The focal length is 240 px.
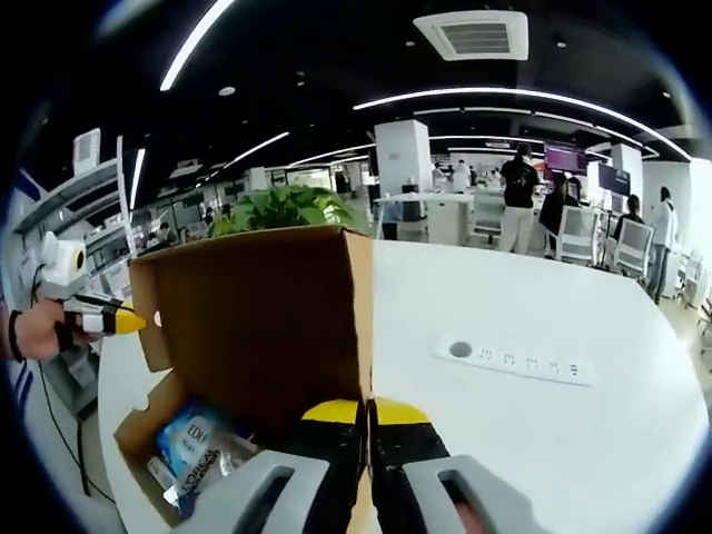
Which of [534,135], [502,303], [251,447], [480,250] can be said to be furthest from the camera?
[534,135]

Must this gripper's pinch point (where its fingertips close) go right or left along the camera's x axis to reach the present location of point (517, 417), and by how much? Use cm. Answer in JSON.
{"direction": "right", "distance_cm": 18.5}

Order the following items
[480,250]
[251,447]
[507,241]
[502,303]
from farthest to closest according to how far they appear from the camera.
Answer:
[507,241] > [480,250] > [502,303] > [251,447]

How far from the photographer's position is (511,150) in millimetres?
4560

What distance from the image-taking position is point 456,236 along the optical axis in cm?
281.3

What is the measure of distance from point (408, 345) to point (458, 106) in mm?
5261

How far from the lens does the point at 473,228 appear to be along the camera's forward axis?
2784 mm

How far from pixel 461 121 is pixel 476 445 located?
6.276m

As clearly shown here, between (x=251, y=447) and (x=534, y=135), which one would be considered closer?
(x=251, y=447)

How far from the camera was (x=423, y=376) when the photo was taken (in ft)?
1.064

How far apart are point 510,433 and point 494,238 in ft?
9.708

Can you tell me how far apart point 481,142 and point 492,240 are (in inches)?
163.45

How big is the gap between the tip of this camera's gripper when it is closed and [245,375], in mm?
123

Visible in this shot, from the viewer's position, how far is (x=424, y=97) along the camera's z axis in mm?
3331

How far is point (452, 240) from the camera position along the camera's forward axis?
2869mm

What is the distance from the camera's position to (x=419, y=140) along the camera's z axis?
445.7cm

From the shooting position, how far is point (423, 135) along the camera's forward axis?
14.894 ft

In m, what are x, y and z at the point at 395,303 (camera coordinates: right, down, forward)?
(0.068, 0.037, 0.530)

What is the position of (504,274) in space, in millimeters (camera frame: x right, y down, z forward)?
(409, -37, 609)

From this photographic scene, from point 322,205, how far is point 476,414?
1.688 ft

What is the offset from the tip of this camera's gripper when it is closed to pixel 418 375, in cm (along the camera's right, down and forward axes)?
(6.8, 7.7, 20.1)

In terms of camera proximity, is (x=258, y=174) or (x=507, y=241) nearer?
(x=507, y=241)

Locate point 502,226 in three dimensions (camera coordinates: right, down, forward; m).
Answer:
(1.579, -0.700, 2.332)

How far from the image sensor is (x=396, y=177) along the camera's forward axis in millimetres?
4832

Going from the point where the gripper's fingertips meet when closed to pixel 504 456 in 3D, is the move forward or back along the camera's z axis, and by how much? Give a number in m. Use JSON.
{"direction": "forward", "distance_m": 0.053}

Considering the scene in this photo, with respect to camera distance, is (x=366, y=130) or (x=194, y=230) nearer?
(x=194, y=230)

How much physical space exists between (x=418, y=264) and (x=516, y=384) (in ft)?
1.703
